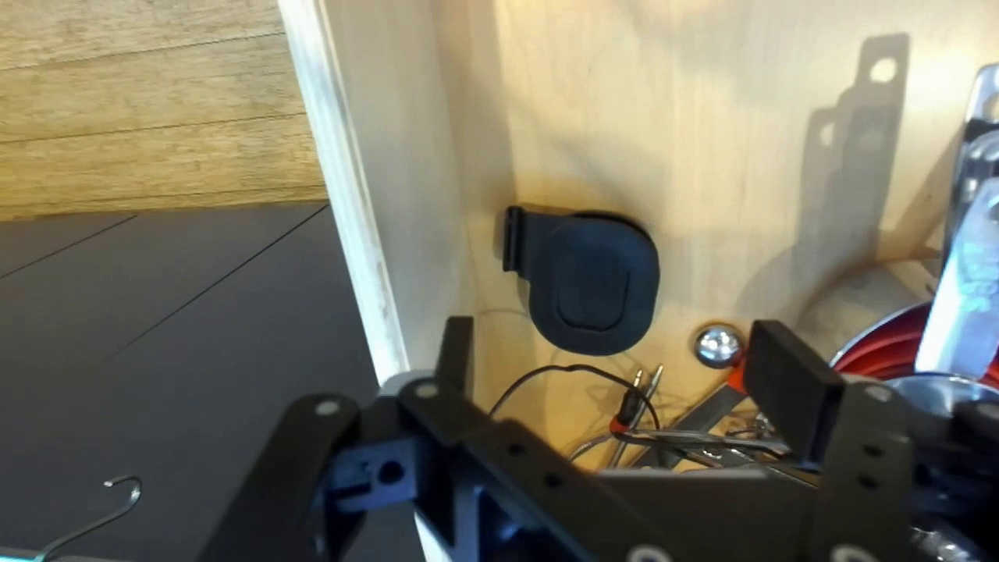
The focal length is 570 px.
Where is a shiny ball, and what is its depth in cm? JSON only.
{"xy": [718, 345], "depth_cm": 25.5}
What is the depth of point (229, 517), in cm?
8.3
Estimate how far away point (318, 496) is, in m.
0.087
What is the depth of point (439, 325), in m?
0.220
